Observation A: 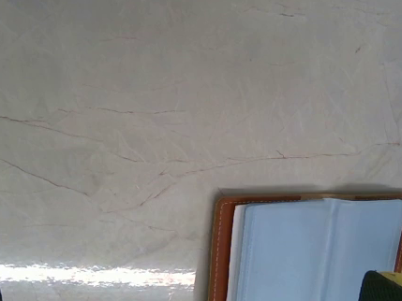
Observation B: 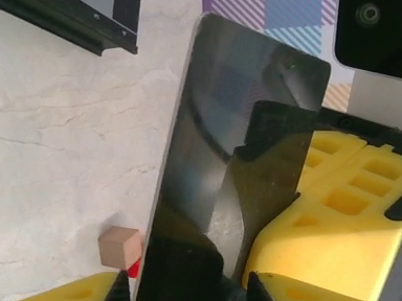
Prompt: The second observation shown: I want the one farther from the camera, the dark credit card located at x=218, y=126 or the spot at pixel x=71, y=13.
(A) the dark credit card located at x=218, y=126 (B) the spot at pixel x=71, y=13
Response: (B)

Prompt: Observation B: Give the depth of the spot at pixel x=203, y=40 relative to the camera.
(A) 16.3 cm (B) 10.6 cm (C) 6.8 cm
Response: (C)

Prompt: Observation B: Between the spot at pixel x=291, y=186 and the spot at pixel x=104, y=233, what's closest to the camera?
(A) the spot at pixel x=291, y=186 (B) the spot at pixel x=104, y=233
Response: (A)

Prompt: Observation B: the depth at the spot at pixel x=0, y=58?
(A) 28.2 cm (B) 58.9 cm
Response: (A)

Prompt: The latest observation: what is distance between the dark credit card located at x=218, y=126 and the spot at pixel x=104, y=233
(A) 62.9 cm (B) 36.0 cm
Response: (B)

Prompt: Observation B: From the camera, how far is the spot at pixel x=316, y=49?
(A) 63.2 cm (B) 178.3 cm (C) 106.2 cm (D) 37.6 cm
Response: (A)

